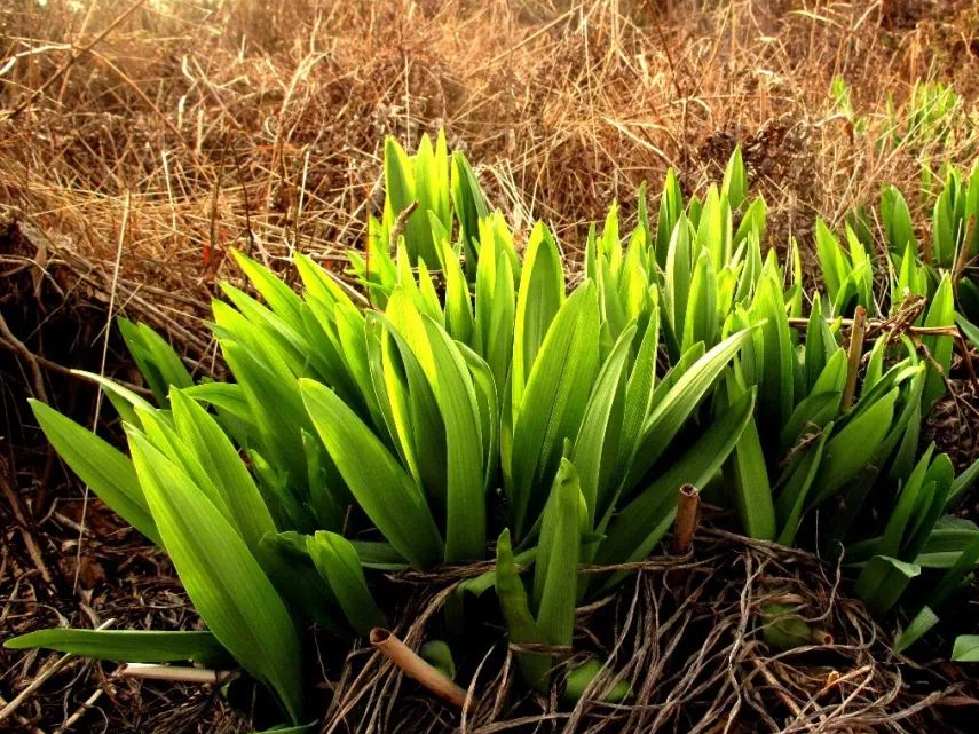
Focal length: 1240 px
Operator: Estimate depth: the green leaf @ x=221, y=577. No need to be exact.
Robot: 24 in
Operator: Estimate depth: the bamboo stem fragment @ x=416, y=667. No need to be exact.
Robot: 25 in
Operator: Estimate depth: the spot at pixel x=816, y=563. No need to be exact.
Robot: 30 in
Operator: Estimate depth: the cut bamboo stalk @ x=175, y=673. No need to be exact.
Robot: 26 in
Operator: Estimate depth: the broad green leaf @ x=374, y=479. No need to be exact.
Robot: 26 in
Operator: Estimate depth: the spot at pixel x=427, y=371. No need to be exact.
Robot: 26 in
